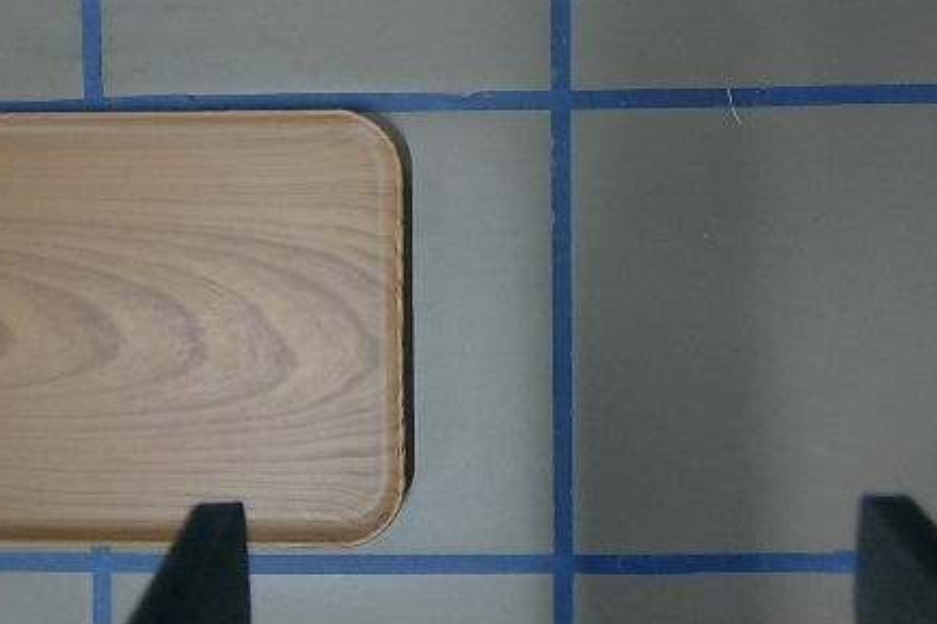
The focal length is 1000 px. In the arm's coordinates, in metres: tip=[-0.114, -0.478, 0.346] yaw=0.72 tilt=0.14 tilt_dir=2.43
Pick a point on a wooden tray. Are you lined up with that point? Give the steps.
Wooden tray: pixel (96, 324)
Where the gripper would land: (513, 295)
Offset right in the image ≈ -0.218 m
Offset up in the image ≈ -0.011 m
Image right, in the arm's axes = (cos(yaw), sin(yaw)) = (cos(0.72), sin(0.72)) = (0.752, 0.659)
Image up, in the arm's axes = (-sin(yaw), cos(yaw)) = (-0.659, 0.752)
Move = offset right * image right + offset up * image up = -0.218 * (0.752, 0.659) + (-0.011) * (-0.659, 0.752) = (-0.157, -0.152) m
Goal = tip + move = (-0.114, -0.478) + (-0.157, -0.152) = (-0.271, -0.630) m
Distance to move = sqrt((-0.157)^2 + (-0.152)^2) = 0.219 m
Lined up (within 0.02 m)? 0.219 >= 0.02, so no
